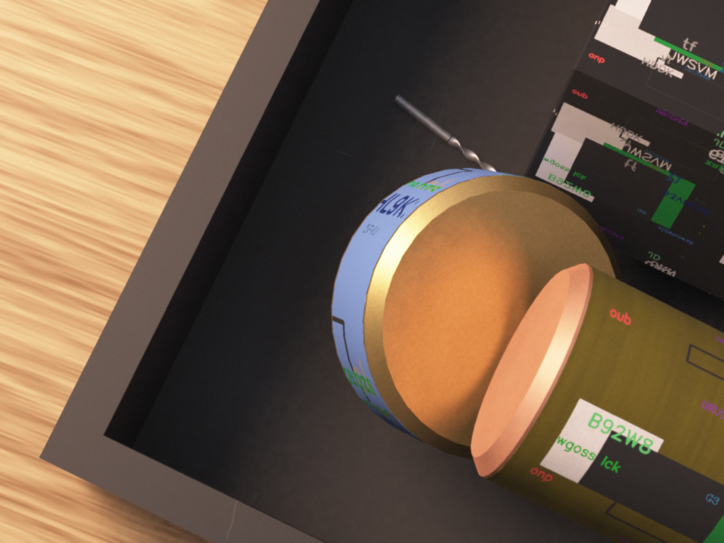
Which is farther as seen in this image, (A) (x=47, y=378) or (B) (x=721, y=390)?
(A) (x=47, y=378)

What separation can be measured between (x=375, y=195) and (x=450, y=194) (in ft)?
0.28

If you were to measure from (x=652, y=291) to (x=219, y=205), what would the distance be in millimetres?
155

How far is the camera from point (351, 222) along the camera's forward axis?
0.67 m

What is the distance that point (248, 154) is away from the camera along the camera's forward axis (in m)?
0.61

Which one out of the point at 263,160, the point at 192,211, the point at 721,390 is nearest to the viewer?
the point at 721,390

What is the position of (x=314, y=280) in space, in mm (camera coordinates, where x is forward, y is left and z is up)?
(666, 16, -3)

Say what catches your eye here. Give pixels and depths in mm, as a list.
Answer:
- can [450, 292]: 588 mm

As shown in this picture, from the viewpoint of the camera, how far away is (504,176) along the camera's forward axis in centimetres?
59.4

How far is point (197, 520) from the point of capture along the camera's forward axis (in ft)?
1.92

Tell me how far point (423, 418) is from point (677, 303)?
0.12 meters

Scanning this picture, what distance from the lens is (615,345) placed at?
1.765 feet

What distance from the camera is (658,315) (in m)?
0.55

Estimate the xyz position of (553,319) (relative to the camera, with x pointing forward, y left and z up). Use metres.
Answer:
(0.550, -0.052, -0.013)

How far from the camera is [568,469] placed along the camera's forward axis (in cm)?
54.1

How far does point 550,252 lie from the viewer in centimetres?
59.9

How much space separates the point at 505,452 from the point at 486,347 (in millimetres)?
58

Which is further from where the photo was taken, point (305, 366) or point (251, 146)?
point (305, 366)
